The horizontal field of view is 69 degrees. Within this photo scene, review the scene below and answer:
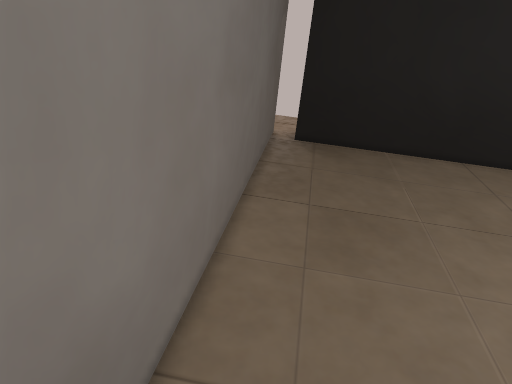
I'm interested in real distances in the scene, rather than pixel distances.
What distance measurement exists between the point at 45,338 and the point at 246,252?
630mm

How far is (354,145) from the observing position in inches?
71.63

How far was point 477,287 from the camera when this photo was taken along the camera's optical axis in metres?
0.865

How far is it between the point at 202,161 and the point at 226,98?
0.599 ft

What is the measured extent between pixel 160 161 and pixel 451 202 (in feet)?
3.850

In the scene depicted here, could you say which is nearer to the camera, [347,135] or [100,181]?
[100,181]

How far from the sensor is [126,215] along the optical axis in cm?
40.0

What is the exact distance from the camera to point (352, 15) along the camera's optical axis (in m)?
1.601

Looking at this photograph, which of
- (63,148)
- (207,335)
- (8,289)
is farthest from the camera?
(207,335)

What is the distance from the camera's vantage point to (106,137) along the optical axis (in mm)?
336

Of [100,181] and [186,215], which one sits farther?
[186,215]

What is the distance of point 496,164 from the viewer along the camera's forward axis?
5.727 feet

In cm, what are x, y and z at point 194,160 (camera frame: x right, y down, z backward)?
(-10.2, -5.2, -61.9)

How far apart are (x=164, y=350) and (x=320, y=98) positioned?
141.7cm

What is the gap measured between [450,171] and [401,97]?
0.396m

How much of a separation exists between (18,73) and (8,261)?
11.9 cm

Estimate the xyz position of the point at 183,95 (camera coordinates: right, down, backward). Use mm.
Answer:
(-101, -134, -518)

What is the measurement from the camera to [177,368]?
23.18 inches

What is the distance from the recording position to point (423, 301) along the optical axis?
2.622 feet

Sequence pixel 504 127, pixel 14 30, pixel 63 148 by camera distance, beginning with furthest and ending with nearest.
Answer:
pixel 504 127 → pixel 63 148 → pixel 14 30

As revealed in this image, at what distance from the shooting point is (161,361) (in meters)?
0.598

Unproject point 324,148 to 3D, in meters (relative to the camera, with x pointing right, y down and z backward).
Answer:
(0.326, -0.207, -1.772)

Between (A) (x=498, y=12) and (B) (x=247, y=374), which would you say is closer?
(B) (x=247, y=374)
